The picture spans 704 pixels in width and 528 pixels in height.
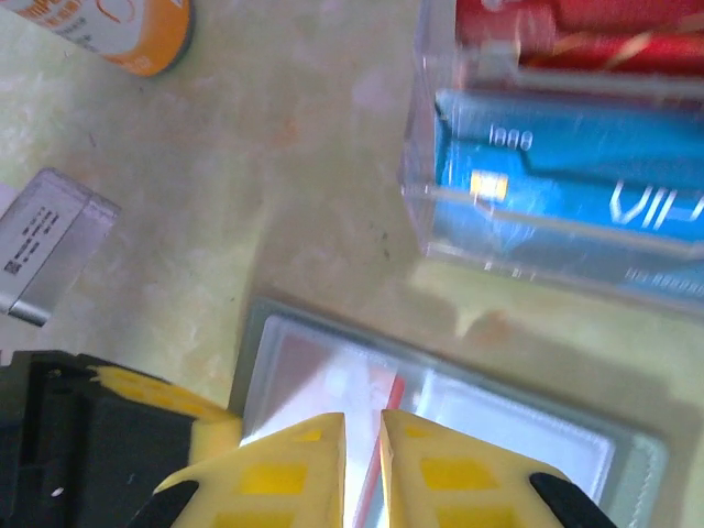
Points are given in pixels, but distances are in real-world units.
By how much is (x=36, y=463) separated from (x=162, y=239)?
120 millimetres

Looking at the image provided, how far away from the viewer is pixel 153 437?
0.467ft

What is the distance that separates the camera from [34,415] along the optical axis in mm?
127

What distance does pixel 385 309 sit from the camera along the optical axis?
0.173 metres

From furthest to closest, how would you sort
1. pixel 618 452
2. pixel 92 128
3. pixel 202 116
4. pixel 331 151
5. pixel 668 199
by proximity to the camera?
pixel 92 128 > pixel 202 116 > pixel 331 151 > pixel 618 452 > pixel 668 199

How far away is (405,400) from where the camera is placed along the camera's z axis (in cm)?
15.9

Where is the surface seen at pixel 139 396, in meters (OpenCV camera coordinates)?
(-0.077, 0.047, 0.151)

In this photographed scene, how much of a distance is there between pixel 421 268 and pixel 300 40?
0.118 m

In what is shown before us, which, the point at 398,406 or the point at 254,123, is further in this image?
the point at 254,123

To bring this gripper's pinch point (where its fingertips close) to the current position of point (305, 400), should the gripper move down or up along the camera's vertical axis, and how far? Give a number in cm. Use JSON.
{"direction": "down", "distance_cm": 1.9}

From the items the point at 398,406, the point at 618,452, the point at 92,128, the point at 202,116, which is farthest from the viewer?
the point at 92,128

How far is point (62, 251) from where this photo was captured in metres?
0.125

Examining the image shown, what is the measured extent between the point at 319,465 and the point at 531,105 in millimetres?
99

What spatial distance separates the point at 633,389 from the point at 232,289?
0.540ft

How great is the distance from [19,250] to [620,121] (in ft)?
0.533

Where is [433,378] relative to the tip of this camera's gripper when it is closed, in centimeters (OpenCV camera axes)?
(2.7, 0.6, 6.4)

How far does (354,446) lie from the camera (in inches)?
6.51

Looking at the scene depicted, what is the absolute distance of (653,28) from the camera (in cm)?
9.9

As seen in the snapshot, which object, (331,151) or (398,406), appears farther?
(331,151)

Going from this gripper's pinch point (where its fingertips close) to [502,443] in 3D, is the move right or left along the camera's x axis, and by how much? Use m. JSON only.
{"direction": "right", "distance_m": 0.049}

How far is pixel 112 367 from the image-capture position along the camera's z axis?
173 millimetres

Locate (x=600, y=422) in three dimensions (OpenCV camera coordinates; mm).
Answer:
(81, 52, 141)

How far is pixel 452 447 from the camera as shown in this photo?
0.072 metres

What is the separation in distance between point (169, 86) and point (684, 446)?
0.876ft

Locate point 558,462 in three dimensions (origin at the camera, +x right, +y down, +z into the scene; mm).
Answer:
(67, 65, 139)

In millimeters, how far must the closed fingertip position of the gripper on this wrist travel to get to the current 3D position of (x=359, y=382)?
73

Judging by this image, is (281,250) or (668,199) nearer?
(668,199)
